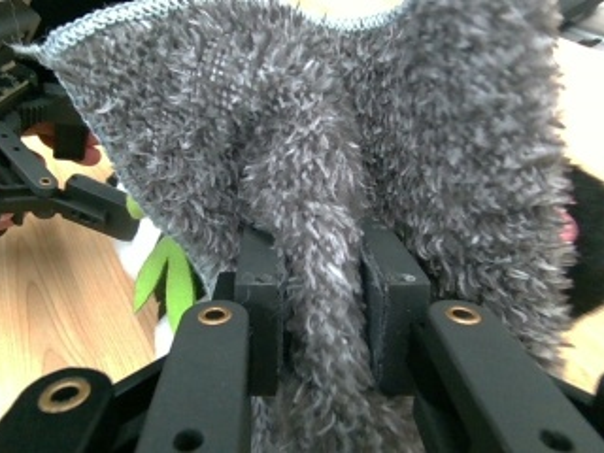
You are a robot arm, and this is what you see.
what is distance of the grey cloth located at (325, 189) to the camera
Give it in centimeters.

8.9 cm

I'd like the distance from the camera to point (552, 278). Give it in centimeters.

8.7 cm

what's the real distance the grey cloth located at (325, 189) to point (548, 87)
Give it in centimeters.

4.8 cm

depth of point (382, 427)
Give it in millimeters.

78 mm

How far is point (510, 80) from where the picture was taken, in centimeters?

8.3 cm

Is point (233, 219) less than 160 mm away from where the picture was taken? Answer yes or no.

yes

